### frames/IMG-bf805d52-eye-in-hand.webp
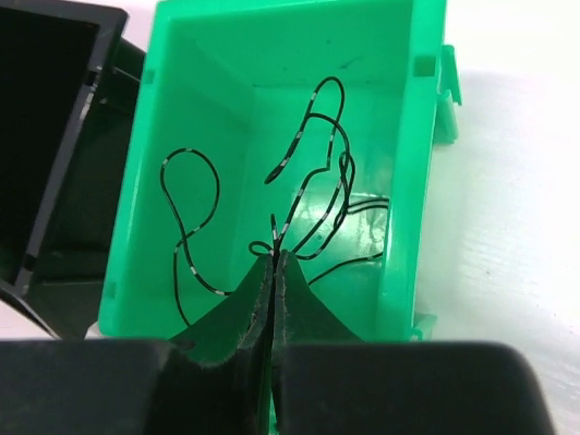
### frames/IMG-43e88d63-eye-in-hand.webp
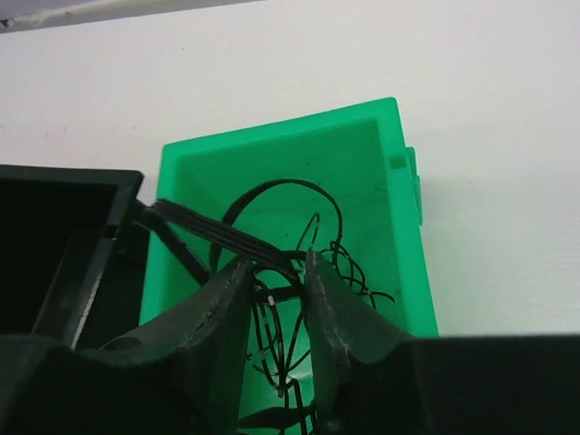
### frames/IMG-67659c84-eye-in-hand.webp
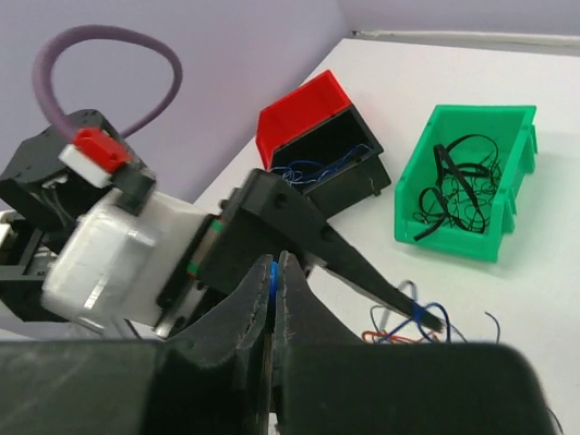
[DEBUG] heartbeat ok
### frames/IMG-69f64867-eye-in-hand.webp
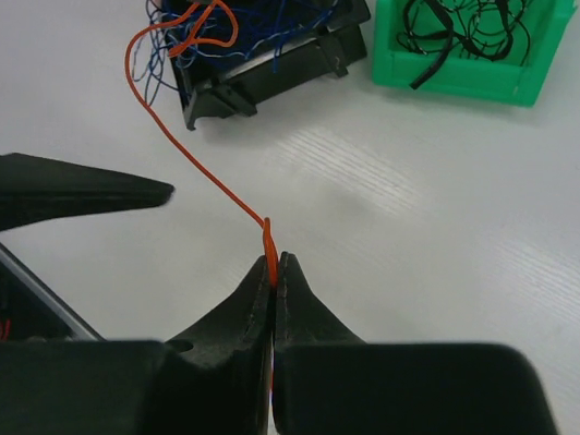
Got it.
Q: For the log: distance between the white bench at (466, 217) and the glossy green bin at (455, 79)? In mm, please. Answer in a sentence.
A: The glossy green bin at (455, 79) lies at a distance from the white bench at (466, 217) of about 106 millimetres.
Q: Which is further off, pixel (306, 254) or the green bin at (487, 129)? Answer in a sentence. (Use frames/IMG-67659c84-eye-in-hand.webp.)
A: Between pixel (306, 254) and the green bin at (487, 129), the greater distance from the camera belongs to the green bin at (487, 129).
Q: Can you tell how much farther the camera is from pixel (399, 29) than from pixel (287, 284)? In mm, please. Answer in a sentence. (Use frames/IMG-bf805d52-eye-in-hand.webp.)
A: Along the optical axis, pixel (399, 29) is offset behind pixel (287, 284) by 45 millimetres.
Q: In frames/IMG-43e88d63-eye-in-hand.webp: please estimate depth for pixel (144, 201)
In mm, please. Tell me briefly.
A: In camera coordinates, pixel (144, 201) has a depth of 317 millimetres.
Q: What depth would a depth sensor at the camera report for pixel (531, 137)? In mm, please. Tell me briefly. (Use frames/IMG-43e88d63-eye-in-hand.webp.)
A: Measured from the camera, pixel (531, 137) is 248 millimetres away.
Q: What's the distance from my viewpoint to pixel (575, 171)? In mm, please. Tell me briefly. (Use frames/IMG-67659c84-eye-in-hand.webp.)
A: Measured from the camera, pixel (575, 171) is 490 millimetres away.
